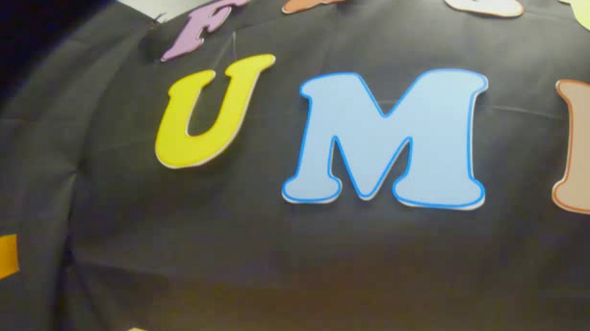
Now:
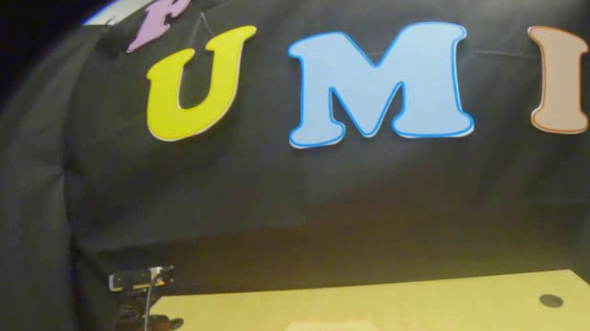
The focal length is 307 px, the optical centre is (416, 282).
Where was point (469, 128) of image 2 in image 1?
[479, 200]
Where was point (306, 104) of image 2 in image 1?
[306, 152]
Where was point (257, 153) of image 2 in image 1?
[250, 199]
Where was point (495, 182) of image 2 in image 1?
[503, 266]
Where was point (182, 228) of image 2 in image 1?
[164, 263]
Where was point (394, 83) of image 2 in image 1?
[402, 138]
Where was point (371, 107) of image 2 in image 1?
[373, 164]
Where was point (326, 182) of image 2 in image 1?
[313, 244]
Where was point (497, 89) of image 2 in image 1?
[515, 153]
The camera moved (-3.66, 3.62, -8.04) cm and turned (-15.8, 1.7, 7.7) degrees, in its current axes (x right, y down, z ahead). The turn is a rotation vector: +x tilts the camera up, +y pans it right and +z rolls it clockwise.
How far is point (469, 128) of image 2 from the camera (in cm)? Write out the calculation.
Match in image 1: (479, 200)
Lens distortion: too large to triangulate
Estimated depth ≈ 50.3 cm
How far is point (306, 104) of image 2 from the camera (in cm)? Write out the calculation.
Match in image 1: (306, 152)
Lens distortion: too large to triangulate
Estimated depth ≈ 46.2 cm
